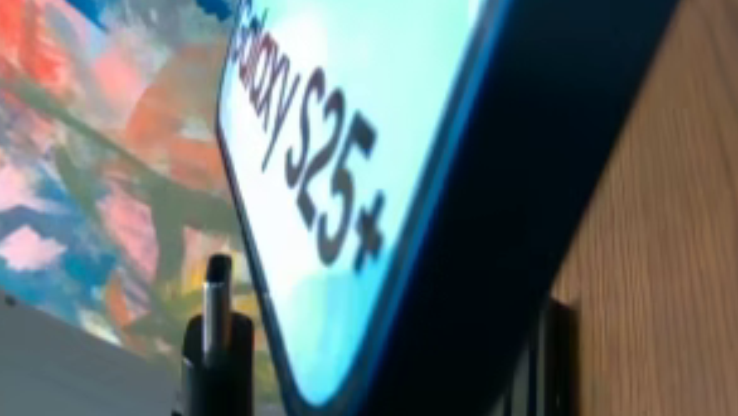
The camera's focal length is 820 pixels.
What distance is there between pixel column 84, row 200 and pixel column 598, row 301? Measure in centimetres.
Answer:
85.7 cm
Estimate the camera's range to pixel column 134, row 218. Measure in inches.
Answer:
47.1 in
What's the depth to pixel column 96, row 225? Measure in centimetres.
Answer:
122.0 cm
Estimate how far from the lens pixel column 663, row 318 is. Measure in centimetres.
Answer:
50.1 cm
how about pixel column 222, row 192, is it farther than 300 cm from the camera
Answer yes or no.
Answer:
no
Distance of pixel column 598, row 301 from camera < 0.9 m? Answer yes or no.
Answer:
yes
